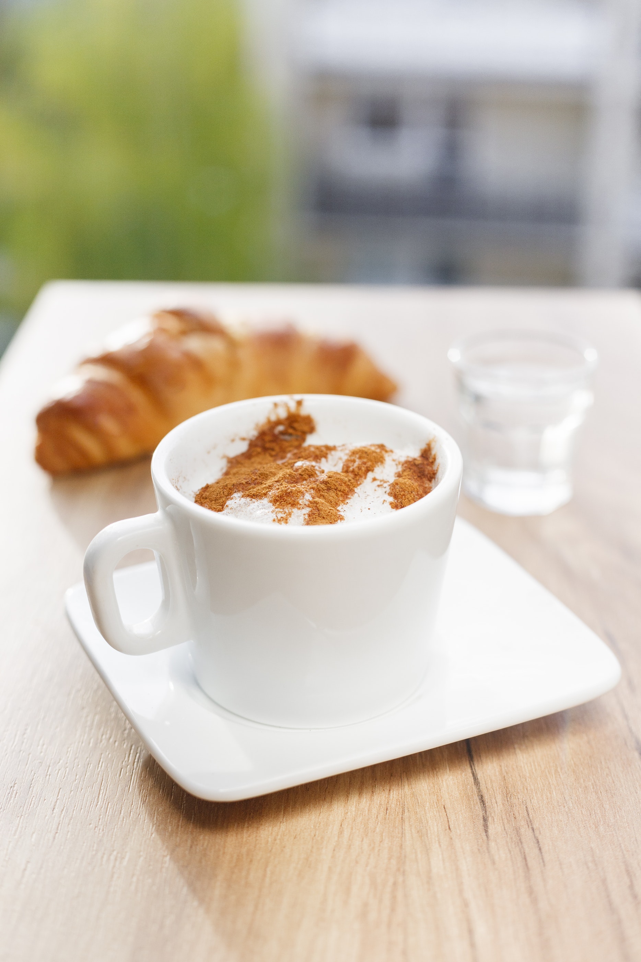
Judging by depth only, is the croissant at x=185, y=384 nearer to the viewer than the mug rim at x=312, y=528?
no
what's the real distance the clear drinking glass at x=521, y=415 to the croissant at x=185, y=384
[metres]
The distance is about 0.148 metres.
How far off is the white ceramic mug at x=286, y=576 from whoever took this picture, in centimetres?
The white ceramic mug at x=286, y=576 sits about 33.2 centimetres away.
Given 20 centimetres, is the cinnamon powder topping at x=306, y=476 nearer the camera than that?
no
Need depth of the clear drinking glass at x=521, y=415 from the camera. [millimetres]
518 millimetres or so.
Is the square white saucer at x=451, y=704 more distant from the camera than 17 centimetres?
yes
